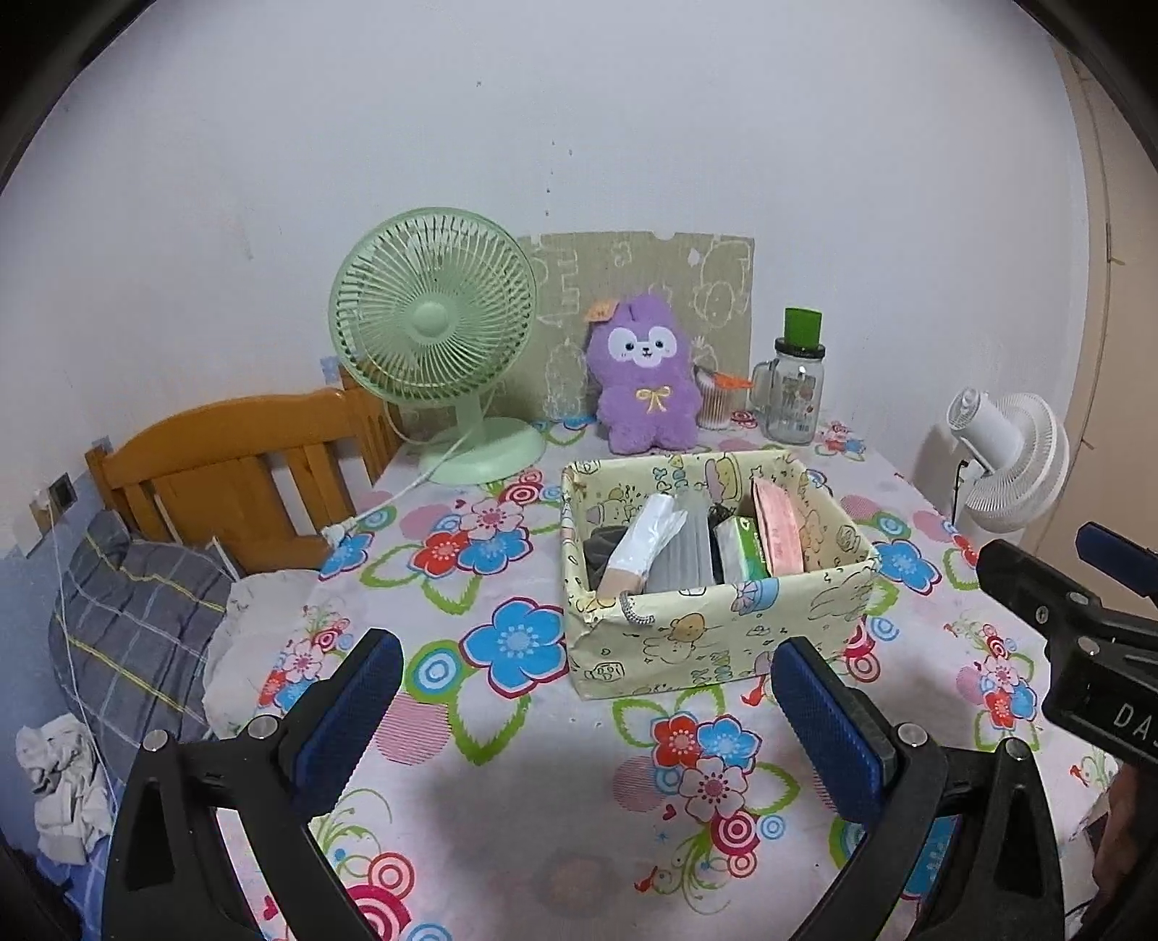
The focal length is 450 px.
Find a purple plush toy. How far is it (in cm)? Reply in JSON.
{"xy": [637, 354], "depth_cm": 54.6}
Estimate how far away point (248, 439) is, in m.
0.625
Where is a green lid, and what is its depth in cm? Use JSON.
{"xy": [802, 325], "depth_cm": 49.9}
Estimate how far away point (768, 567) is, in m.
0.302
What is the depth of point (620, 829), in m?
0.203
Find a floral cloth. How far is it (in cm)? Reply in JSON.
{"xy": [504, 805], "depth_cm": 21.8}
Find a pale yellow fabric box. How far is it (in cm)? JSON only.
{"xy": [633, 645], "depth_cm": 23.9}
